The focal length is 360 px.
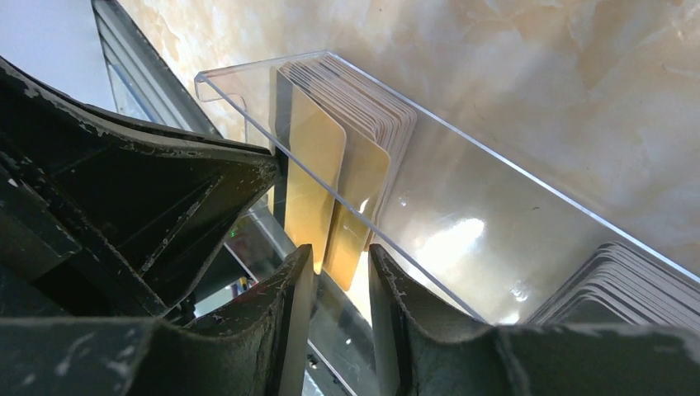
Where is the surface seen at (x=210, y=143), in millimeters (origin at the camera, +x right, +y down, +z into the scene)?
(-56, -22, 141)

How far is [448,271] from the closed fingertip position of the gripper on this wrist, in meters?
0.054

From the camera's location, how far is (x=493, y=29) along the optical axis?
0.357ft

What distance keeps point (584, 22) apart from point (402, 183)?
3.52 inches

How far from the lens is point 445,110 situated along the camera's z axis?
0.436ft

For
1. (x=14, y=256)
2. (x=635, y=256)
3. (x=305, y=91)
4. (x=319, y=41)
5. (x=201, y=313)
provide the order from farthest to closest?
(x=201, y=313)
(x=319, y=41)
(x=305, y=91)
(x=635, y=256)
(x=14, y=256)

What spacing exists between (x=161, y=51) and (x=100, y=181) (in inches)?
10.28

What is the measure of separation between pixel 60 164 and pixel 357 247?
4.12 inches

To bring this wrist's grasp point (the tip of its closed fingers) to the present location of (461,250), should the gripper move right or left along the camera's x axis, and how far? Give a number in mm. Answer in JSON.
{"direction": "right", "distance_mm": 52}

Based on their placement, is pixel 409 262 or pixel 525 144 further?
pixel 409 262

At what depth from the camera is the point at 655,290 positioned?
94mm

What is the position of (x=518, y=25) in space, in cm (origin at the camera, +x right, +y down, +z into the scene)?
(4.9, -5.1, 10.4)

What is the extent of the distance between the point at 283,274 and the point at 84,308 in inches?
2.27

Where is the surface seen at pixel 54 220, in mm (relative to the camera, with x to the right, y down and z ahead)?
(-66, 5, 79)

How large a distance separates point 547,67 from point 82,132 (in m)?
0.126

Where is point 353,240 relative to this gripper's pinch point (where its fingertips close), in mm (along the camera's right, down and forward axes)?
(5, -3, 4)

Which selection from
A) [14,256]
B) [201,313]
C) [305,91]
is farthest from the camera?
[201,313]

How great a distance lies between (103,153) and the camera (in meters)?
0.096

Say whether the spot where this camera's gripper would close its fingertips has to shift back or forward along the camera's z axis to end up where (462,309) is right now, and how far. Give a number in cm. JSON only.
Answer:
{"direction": "forward", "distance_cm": 2.2}

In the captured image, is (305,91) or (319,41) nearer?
(305,91)

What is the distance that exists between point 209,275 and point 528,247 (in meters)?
0.254

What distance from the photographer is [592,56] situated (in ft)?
0.309

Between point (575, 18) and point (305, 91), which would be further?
point (305, 91)

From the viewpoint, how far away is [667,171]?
0.303ft

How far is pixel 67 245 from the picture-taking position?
8.2 centimetres

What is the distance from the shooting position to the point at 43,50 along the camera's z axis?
1.299ft

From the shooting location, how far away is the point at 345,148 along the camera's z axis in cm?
12.8
